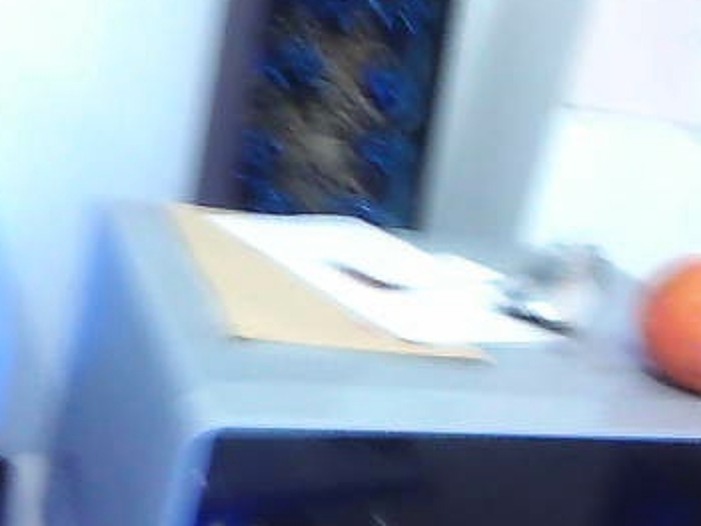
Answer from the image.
Is point (472, 11) at less than 50cm from the camera?
Answer: no
Estimate how far from the lens point (384, 245) is. Use cm.
Answer: 65.8
What's the depth to point (316, 65) (cm)?
Answer: 87.0
Where along the depth axis is point (548, 443), counting from the camera (cm)?
Answer: 42.7
